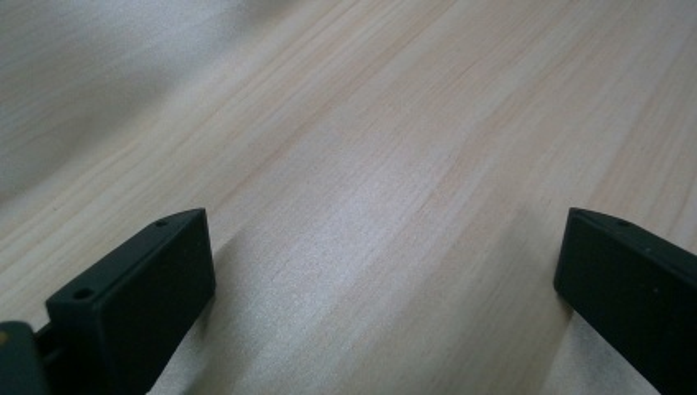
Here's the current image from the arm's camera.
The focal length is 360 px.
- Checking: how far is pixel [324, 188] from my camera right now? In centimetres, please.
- approx. 13.5 cm
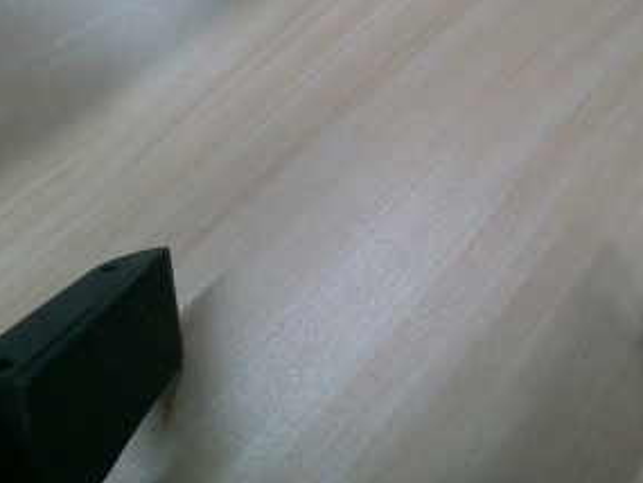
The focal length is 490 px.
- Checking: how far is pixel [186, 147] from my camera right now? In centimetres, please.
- approx. 15.2 cm
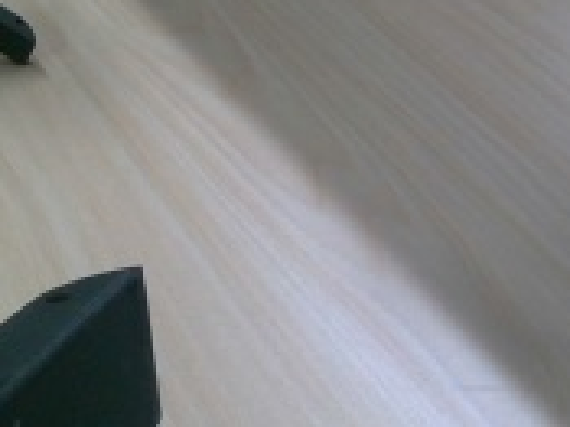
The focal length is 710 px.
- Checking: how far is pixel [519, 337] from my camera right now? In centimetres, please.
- approx. 22.6 cm
